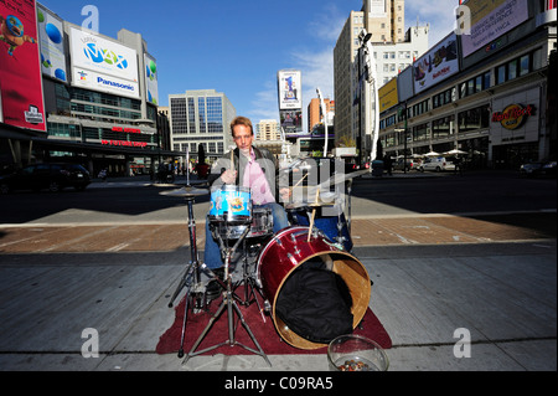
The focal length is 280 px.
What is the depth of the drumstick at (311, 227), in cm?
229.3
